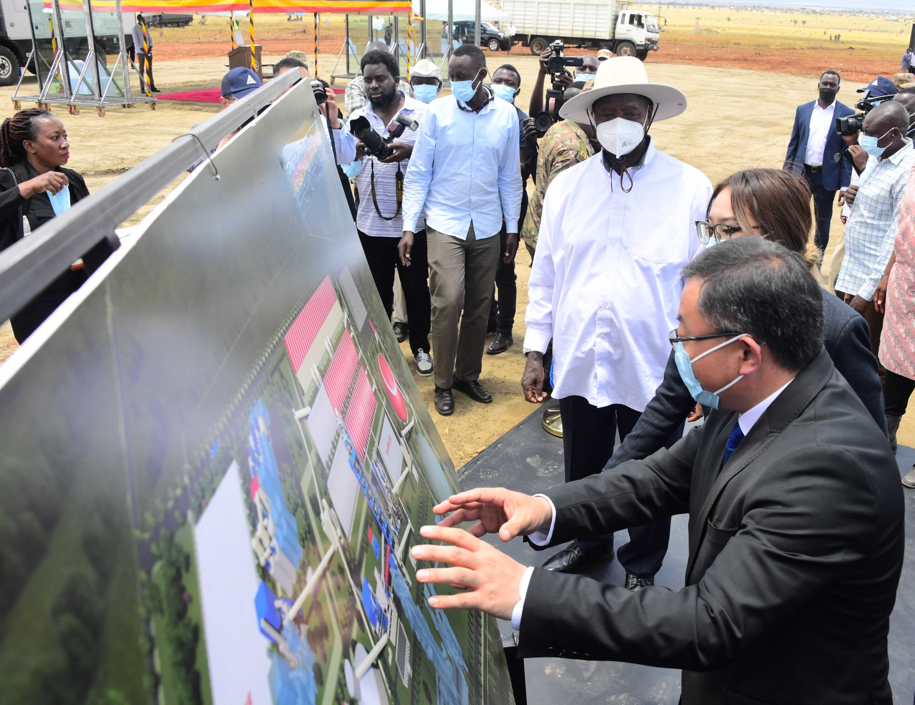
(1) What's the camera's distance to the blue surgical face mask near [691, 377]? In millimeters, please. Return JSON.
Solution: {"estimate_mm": 1763}
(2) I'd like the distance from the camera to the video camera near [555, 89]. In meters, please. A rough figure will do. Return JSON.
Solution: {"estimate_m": 4.21}
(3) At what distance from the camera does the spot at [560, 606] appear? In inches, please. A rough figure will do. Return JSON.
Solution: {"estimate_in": 63}
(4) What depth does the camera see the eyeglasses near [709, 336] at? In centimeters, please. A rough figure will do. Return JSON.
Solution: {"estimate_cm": 167}
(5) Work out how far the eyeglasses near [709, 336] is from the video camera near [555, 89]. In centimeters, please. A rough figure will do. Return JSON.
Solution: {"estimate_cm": 272}
